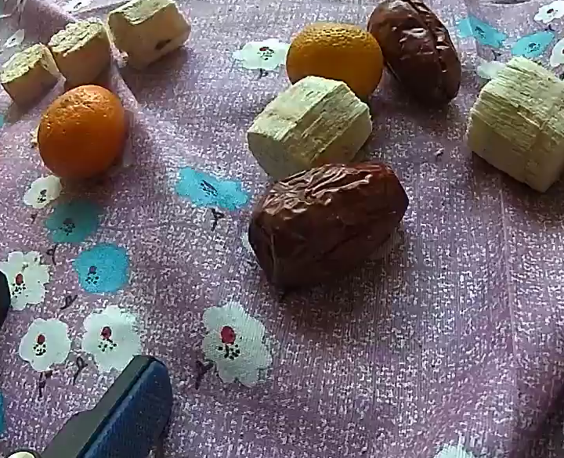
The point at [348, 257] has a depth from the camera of 122 mm.
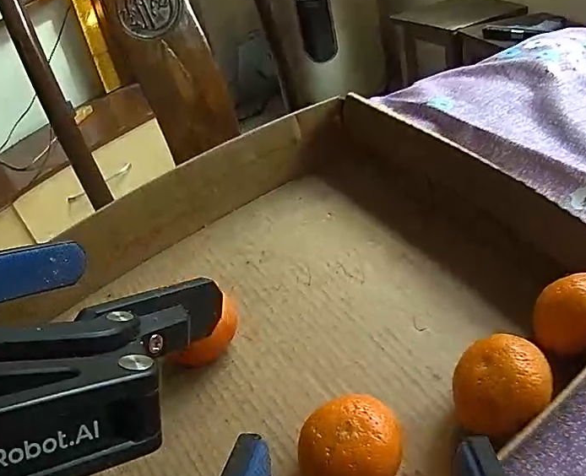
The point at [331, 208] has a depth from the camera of 275 mm.
